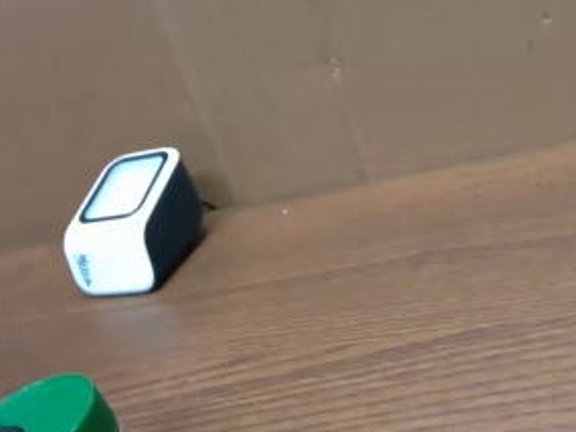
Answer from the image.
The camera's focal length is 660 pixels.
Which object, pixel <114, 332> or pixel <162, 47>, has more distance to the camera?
pixel <162, 47>

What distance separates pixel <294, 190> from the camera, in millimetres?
684 millimeters

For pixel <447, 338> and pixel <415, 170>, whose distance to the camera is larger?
pixel <415, 170>

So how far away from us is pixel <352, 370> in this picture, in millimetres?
398 millimeters

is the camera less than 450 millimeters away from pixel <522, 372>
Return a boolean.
true

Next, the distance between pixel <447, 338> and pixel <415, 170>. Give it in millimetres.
269 millimeters

